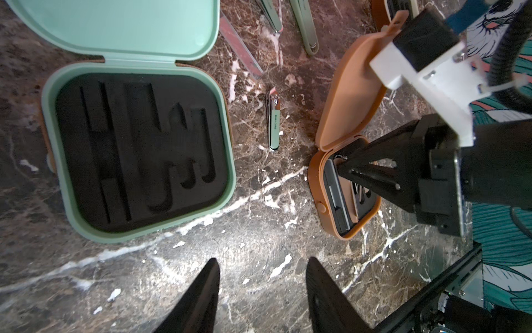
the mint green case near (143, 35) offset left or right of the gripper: left 77mm
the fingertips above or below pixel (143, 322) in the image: above
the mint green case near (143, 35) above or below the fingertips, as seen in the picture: above
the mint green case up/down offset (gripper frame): up 102mm
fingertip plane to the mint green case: 82mm
